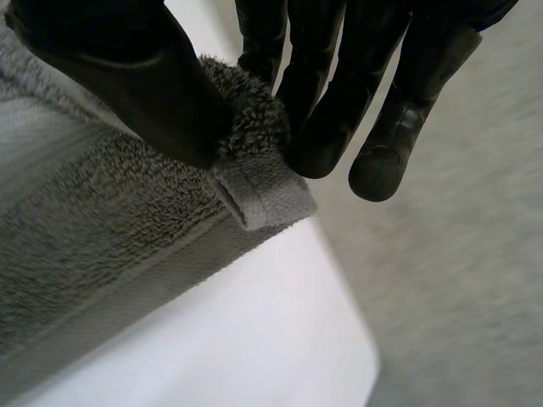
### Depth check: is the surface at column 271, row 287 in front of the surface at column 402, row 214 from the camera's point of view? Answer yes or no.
Yes.

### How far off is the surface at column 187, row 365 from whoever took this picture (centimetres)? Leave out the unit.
33.1

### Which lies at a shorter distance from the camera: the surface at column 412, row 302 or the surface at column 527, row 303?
surface at column 527, row 303

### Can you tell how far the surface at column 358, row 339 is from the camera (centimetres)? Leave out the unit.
61.3

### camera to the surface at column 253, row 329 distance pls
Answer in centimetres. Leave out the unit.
42.0

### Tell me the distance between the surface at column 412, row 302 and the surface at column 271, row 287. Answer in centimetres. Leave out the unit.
27.2

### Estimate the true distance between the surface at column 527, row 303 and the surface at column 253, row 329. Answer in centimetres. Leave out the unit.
41.1

